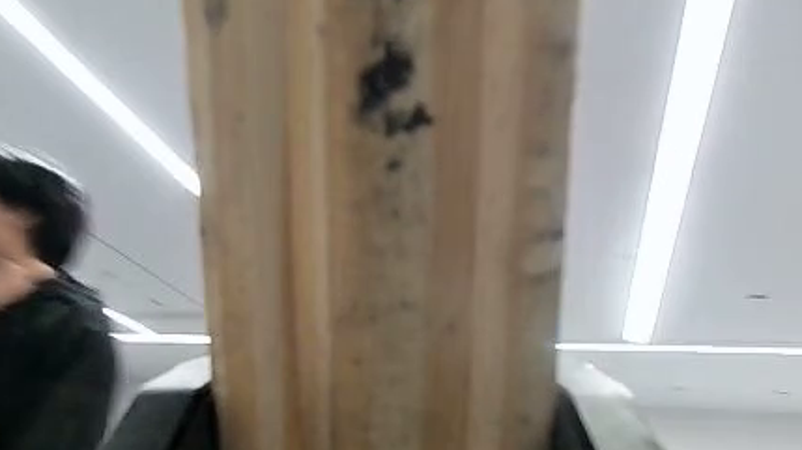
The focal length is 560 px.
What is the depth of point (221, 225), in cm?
7.1
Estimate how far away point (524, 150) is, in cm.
6.6
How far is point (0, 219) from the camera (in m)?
1.065
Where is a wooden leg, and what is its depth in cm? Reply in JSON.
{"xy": [382, 187], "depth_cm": 6.7}
